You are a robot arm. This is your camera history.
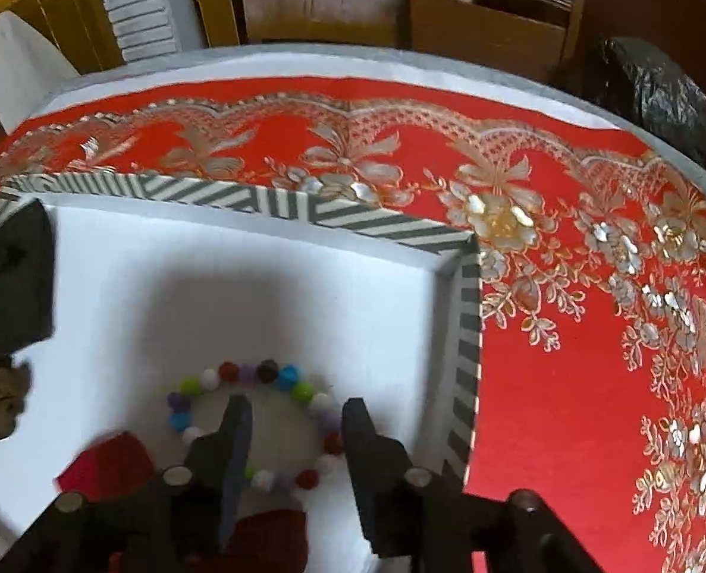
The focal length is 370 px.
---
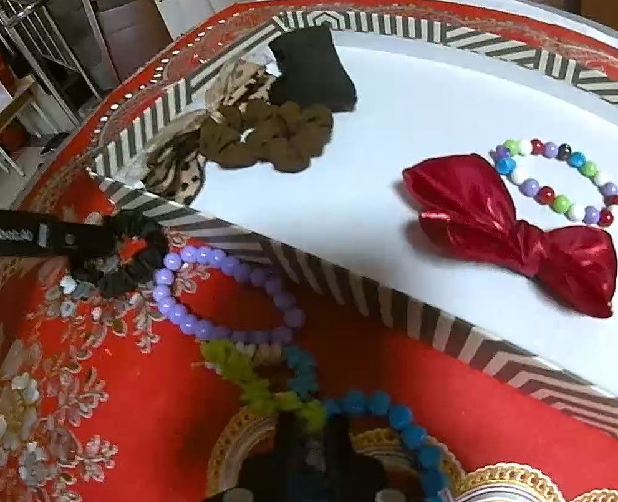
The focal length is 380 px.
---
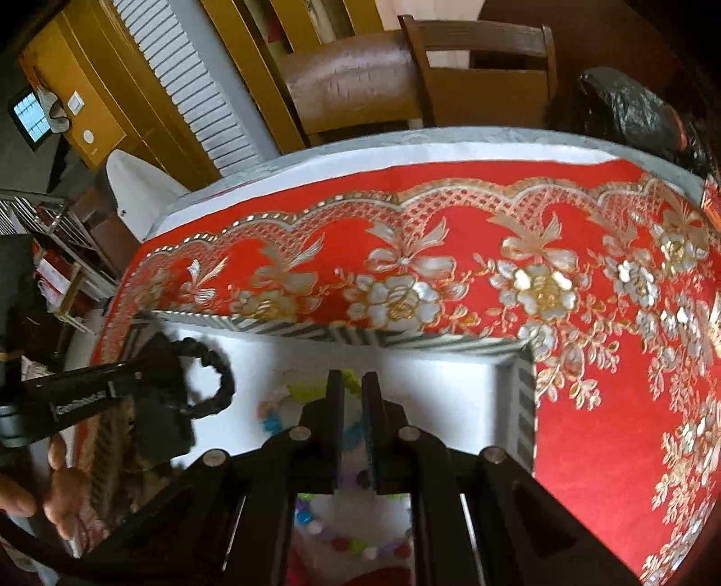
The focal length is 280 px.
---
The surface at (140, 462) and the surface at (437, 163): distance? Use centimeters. It comes to 40.8 cm.
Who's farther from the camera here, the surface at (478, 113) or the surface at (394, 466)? The more distant is the surface at (478, 113).
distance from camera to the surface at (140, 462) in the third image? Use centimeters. That's 15.7 cm.
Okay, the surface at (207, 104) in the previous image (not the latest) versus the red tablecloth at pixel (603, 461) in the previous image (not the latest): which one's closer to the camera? The red tablecloth at pixel (603, 461) in the previous image (not the latest) is closer.
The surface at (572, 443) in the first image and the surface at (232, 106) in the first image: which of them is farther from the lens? That's the surface at (232, 106) in the first image.
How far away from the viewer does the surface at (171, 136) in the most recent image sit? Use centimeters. It's about 69.5 cm away.
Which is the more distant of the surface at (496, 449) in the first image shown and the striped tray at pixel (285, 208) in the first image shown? The striped tray at pixel (285, 208) in the first image shown is the more distant one.
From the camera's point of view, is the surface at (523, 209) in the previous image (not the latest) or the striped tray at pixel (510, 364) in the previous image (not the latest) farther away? The surface at (523, 209) in the previous image (not the latest) is further away.
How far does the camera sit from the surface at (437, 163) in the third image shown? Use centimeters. 25.6 cm.
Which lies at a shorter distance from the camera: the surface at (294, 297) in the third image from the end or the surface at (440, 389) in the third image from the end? The surface at (440, 389) in the third image from the end, by the look of it.
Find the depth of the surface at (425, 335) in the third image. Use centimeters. The depth is 13.4 cm.
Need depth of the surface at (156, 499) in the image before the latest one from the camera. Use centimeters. Maybe 12.6 cm.
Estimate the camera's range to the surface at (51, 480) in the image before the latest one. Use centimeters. Close to 13.6 cm.
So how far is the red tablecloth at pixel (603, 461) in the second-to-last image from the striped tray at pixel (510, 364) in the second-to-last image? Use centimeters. They're about 6.5 cm apart.
